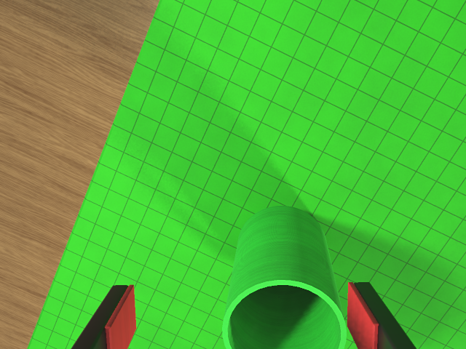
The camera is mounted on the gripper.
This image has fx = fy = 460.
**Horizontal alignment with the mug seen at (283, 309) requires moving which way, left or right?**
right

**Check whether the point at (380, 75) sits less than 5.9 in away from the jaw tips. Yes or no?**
no

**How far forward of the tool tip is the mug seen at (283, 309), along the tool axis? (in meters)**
around 0.164 m

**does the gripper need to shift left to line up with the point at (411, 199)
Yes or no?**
no

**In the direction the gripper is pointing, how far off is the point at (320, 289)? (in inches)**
around 3.5 in

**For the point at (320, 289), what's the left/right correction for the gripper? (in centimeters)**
4.2 cm to the right

